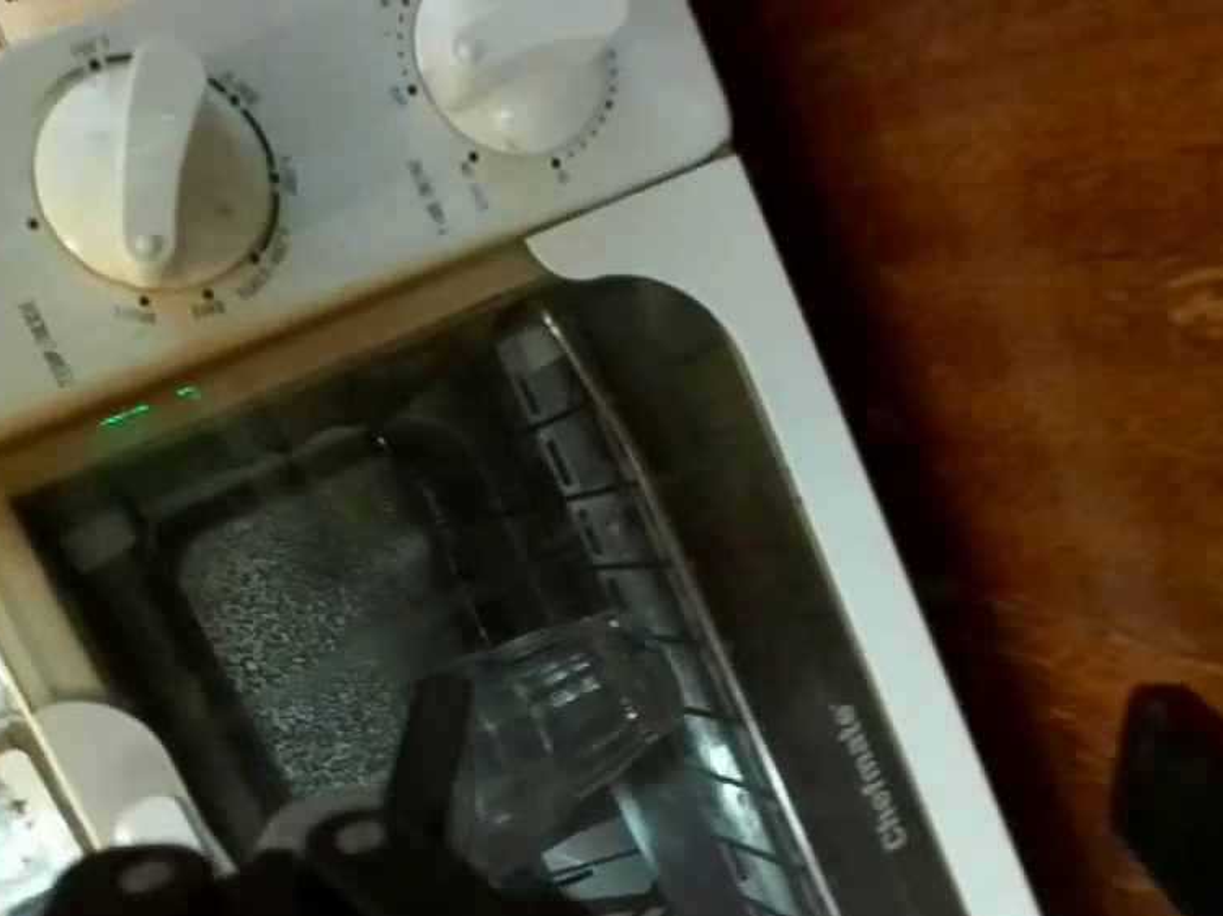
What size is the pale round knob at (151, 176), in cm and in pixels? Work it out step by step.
Physical span ≈ 3.8 cm
Endpoints: (66, 245), (234, 110)
Span in pixels = √((234 − 66)² + (245 − 110)²) = 216 px
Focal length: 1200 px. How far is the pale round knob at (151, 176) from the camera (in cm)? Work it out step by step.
Distance from the camera = focal length × physical span / span in pixels = 1200 × 3.8 / 216 = 21.1 cm
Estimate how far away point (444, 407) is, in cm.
46.1
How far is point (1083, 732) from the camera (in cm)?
28.1
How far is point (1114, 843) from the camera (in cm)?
28.8
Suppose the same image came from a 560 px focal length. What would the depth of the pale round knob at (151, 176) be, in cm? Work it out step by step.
Distance from the camera = focal length × physical span / span in pixels = 560 × 3.8 / 216 = 9.9 cm
